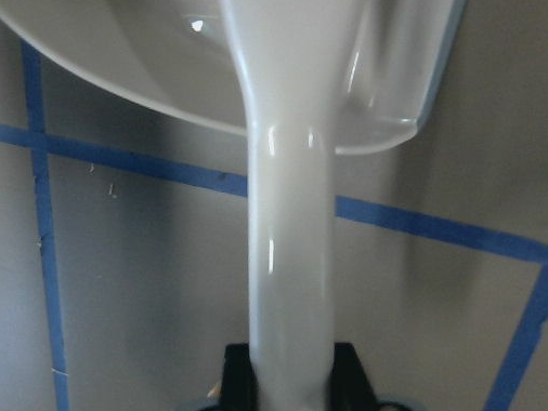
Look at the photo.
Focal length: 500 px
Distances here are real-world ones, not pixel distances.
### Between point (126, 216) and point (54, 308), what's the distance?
around 3.6 inches

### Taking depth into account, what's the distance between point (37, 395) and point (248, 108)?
around 12.0 inches

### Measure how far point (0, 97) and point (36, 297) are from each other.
around 4.8 inches

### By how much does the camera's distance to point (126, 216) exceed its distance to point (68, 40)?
around 3.0 inches

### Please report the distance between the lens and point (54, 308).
around 11.6 inches

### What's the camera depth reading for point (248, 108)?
around 4.8 inches

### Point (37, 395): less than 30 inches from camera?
yep

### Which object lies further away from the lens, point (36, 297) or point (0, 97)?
point (36, 297)

